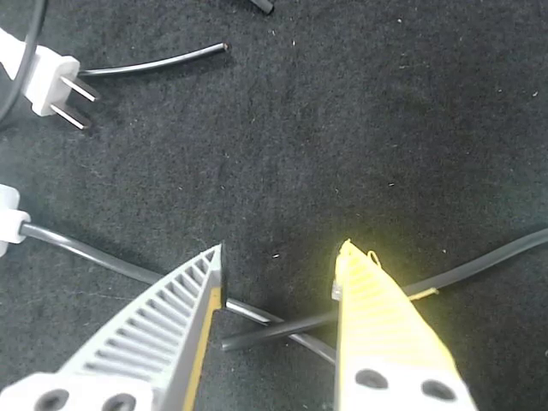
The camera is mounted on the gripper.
> Is the separation between the spot at pixel (353, 167) and the camera under 4 in? True or false?
False.
> How far away does the spot at pixel (210, 211) sit from the point where this was shot? A rough figure will do.
6 in.
> Tell me if the spot at pixel (32, 82) is beyond 4 in from the camera. True or false?
True.
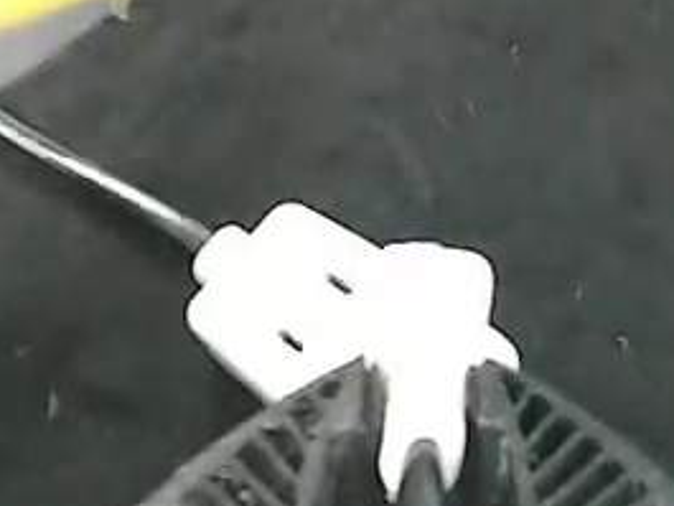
> Is the separation between the white outlet socket at pixel (286, 288) and the camera under 14 in? True or false?
True.
> How far away does the white two-prong plug at pixel (433, 316) sit from the point where this was shot? A rough figure will do.
6 in.
> Tell me if the spot at pixel (128, 316) is beyond 10 in from the camera. True or false?
False.
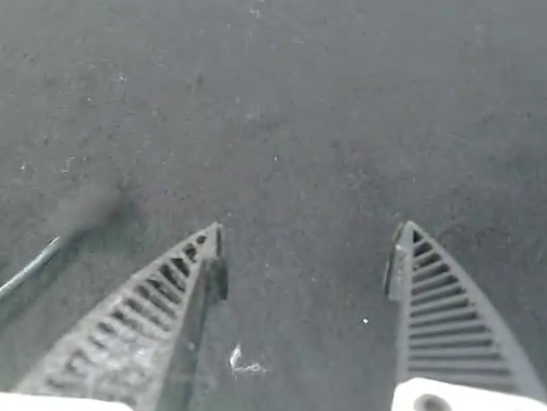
> Is the separation between the spot at pixel (411, 12) and the camera under 15 in? True or false?
True.
> How far away does the spot at pixel (49, 286) sit from the point where this was shot? A rough figure will do.
9 in.
> Tell me if the spot at pixel (416, 344) is beyond 6 in from the camera. True or false?
False.
